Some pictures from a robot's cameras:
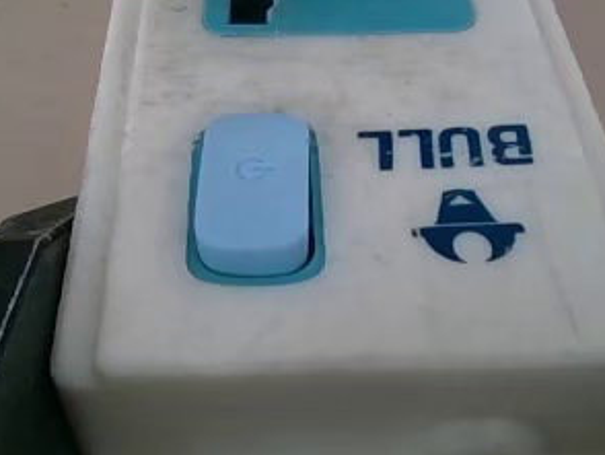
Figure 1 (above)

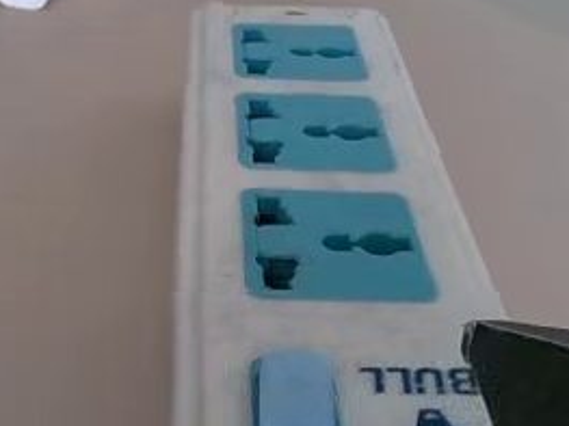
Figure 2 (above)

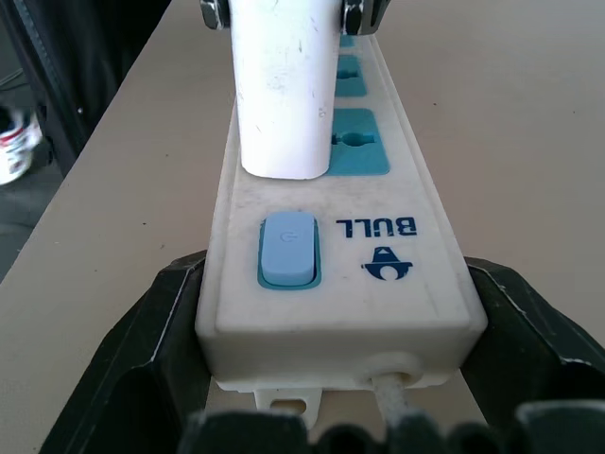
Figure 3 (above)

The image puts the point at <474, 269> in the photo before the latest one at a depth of 6.6 inches.
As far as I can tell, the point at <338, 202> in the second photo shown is 7.1 inches from the camera.
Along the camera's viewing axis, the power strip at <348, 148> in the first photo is 3.3 inches out.
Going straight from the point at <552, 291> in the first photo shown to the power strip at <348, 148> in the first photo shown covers 1.0 inches.
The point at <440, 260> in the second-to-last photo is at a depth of 6.6 inches.
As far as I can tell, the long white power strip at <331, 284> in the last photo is 3.0 inches from the camera.
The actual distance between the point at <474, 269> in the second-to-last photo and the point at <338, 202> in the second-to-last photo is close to 1.2 inches.
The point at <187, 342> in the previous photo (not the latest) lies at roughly 5.6 inches from the camera.
